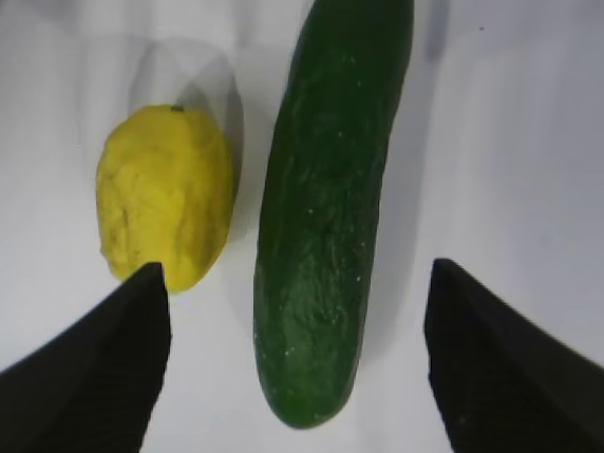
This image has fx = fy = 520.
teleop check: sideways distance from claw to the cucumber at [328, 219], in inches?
0.5 inches to the right.
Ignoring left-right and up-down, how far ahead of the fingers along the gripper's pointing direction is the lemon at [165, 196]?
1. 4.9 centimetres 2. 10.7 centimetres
1
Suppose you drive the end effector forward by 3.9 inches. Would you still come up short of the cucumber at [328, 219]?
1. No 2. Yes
1
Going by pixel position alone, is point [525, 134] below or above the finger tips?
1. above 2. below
1
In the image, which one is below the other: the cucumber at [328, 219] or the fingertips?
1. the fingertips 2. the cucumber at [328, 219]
1
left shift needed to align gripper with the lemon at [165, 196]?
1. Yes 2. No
1
